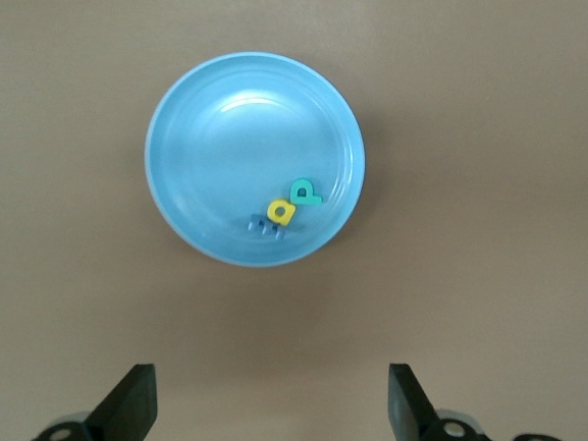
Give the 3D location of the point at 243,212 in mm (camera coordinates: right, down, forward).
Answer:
(-50, -8, 391)

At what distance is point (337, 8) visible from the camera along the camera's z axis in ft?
1.105

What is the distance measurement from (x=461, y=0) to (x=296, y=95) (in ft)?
0.535

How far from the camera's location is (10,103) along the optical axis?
354mm

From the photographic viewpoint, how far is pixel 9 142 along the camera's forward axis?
1.201 feet

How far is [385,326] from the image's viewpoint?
451 millimetres

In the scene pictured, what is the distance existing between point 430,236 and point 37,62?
40.5 cm

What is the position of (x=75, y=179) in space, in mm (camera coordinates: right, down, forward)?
(-210, -39, 380)

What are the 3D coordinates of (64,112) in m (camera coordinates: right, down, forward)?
(-0.208, -0.098, 0.359)

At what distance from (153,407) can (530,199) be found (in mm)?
404

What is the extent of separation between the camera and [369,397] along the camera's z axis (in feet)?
1.598

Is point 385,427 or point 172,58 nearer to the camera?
point 172,58

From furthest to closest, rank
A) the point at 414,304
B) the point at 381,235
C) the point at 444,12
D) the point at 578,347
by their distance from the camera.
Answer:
the point at 578,347 > the point at 414,304 > the point at 381,235 > the point at 444,12

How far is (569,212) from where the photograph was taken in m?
0.411

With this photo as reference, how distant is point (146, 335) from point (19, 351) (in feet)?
0.477

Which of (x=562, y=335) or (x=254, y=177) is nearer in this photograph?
(x=254, y=177)

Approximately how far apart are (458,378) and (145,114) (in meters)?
0.463

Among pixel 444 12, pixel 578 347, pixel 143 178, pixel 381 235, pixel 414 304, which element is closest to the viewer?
pixel 444 12

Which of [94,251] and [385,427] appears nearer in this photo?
[94,251]

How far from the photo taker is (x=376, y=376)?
476mm

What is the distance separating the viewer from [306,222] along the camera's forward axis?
393mm

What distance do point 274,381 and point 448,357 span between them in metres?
0.212

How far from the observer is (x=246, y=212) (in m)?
0.391
